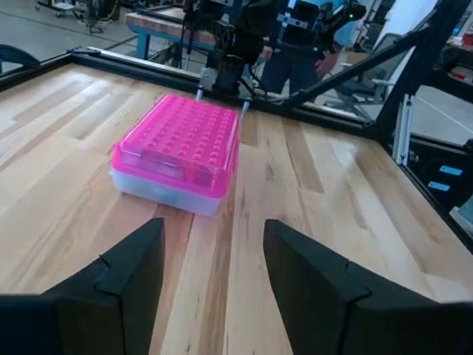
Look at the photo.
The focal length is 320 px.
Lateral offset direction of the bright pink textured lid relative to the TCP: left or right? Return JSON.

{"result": "left"}

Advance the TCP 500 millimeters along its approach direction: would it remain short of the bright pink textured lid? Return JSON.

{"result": false}

